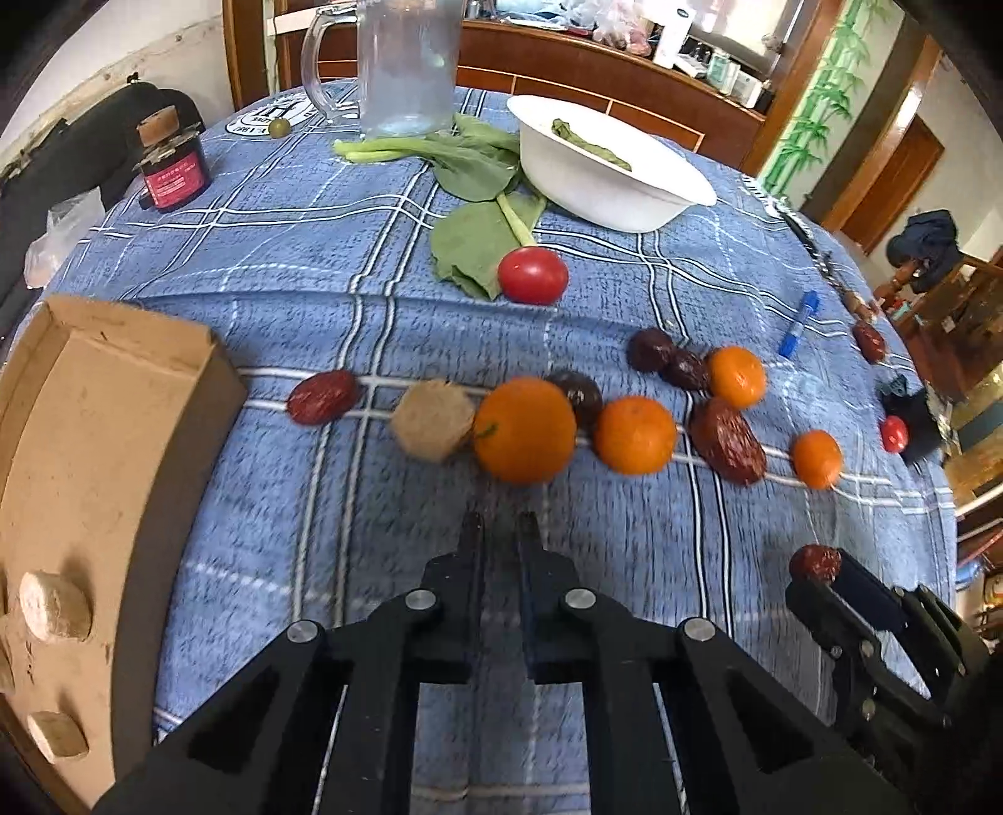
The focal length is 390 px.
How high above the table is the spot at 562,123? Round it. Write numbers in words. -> Four centimetres
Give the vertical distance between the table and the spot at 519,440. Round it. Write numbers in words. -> Three centimetres
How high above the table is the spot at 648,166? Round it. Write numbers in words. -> Three centimetres
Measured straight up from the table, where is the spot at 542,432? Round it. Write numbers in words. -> Three centimetres
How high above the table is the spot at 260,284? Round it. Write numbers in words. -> Two centimetres
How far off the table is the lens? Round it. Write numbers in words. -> Thirteen centimetres
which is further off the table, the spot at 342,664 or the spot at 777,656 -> The spot at 342,664
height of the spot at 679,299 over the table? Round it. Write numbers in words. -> Zero centimetres
